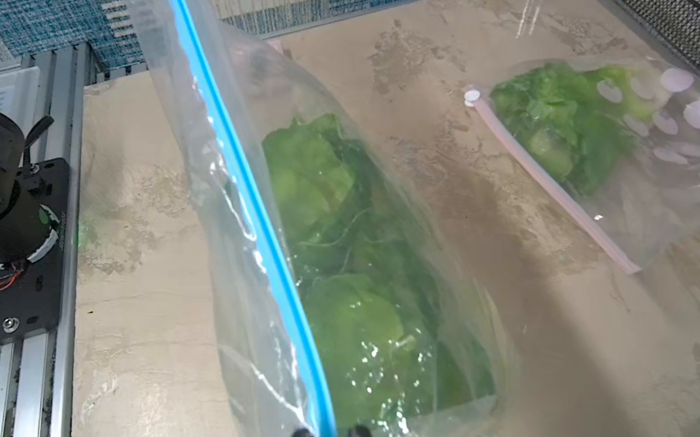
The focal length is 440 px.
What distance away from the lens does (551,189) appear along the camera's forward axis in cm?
37.3

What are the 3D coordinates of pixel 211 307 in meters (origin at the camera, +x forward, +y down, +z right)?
(0.398, 0.076, -0.128)

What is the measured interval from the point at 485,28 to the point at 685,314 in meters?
0.399

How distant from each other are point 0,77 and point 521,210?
69.0 cm

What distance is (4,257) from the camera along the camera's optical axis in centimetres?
39.5

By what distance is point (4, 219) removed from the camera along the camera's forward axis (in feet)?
1.214

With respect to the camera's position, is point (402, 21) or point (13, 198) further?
point (402, 21)

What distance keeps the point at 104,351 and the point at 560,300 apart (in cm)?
40.2

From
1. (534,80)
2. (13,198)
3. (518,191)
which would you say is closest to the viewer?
(13,198)

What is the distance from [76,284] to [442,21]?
544mm

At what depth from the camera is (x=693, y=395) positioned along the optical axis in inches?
13.93

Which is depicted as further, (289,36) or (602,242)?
(289,36)

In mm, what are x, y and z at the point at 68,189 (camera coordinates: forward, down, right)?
(475, -31, -315)

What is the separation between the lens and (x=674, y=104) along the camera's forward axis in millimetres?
429

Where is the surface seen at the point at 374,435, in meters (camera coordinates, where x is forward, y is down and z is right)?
(0.293, 0.133, 0.015)

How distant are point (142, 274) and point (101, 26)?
0.394 metres

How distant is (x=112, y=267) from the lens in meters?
0.422

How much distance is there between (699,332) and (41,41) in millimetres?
820

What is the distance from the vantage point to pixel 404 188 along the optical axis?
45.7cm

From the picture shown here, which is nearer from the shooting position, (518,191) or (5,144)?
(5,144)

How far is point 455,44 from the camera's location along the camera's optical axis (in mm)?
593

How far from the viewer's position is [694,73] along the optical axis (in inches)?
17.52

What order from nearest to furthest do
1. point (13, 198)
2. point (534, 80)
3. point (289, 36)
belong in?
point (13, 198)
point (534, 80)
point (289, 36)
